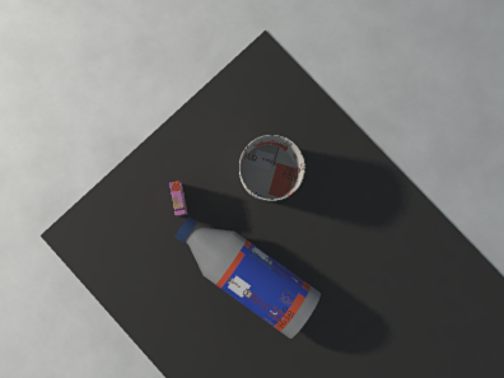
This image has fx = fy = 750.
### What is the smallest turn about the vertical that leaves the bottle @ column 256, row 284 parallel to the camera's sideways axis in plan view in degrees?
35

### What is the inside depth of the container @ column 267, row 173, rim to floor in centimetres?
7.8

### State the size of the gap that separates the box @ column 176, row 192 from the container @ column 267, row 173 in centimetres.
7.3

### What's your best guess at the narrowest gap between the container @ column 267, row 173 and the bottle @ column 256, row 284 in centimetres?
4.9

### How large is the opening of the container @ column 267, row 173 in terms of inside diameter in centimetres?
7.5

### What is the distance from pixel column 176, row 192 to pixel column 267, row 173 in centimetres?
12.7

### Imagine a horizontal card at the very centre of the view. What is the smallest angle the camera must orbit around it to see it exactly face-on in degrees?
3

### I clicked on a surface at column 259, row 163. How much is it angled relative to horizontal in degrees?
0

